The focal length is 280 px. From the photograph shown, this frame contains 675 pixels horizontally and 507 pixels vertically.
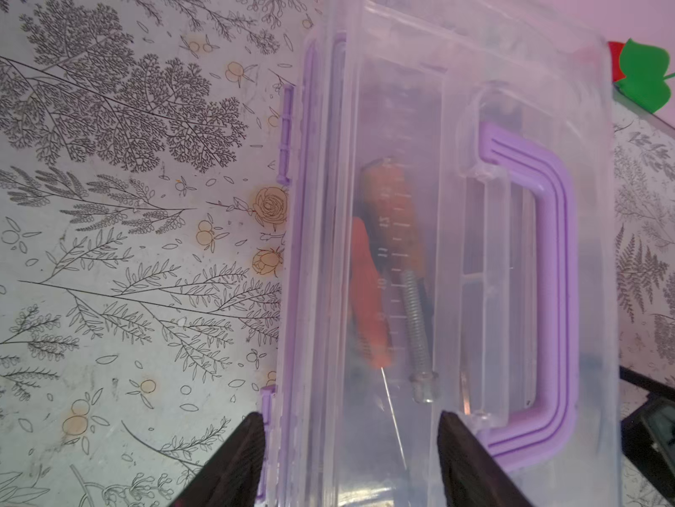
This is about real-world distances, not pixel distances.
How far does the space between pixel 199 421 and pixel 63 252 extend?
134 mm

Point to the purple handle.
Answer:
[546,281]

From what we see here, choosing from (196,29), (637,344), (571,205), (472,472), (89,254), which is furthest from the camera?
(637,344)

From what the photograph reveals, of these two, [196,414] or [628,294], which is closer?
[196,414]

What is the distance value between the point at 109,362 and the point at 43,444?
54 millimetres

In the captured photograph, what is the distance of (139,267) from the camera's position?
0.197 meters

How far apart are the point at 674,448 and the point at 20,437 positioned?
14.35 inches

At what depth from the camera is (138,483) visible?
0.183m

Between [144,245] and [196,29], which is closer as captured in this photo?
[144,245]

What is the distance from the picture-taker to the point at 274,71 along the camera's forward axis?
0.231 m

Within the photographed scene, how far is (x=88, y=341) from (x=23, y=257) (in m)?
0.061

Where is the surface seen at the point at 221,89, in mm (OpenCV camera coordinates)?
(-85, -113, 221)

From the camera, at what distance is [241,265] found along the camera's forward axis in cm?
21.0

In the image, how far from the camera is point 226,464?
0.070m

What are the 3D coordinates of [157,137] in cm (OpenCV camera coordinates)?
(-12.4, -7.5, 20.8)

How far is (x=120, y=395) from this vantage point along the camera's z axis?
0.186 m

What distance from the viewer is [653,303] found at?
30.0 centimetres

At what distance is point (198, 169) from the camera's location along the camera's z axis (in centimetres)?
21.1
